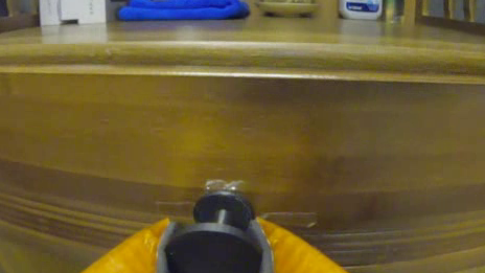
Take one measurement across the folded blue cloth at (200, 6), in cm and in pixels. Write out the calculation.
Real span ≈ 14.7 cm
Edge pixels: (119, 9), (246, 5)
Apparent span = √((246 - 119)² + (9 - 5)²) = 127 px
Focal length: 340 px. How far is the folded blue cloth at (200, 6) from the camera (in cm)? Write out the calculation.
Depth = focal length × real span / apparent span = 340 × 14.7 / 127 = 39.4 cm
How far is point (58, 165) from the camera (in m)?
0.168
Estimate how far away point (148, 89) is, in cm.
15.3
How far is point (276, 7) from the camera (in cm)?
41.8
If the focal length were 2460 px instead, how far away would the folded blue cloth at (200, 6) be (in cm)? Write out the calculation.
Depth = focal length × real span / apparent span = 2460 × 14.7 / 127 = 284.7 cm
